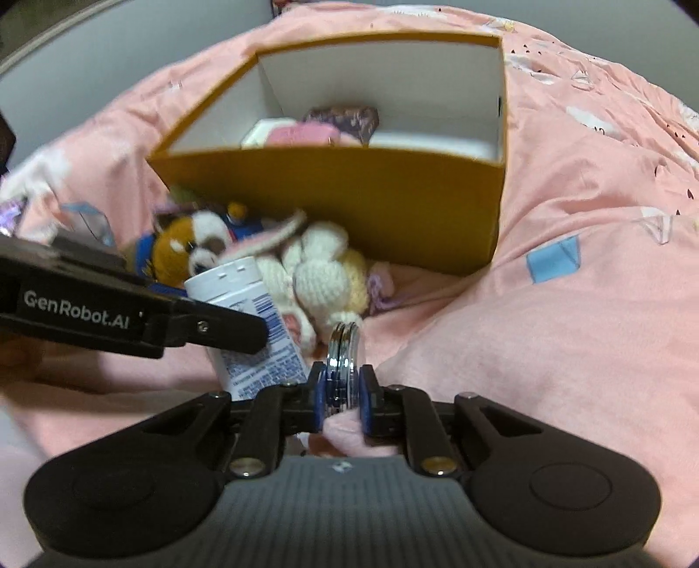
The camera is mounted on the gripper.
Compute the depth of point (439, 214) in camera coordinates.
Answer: about 0.191 m
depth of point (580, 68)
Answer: about 0.526 m
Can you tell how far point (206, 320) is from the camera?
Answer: about 0.120 m
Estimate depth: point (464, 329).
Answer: about 0.152 m
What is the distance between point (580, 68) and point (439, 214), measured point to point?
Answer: about 0.838 m
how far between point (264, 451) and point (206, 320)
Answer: about 0.074 m
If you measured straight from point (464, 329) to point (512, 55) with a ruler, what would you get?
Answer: about 0.694 m
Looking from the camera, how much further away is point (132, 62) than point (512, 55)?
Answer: about 0.514 m
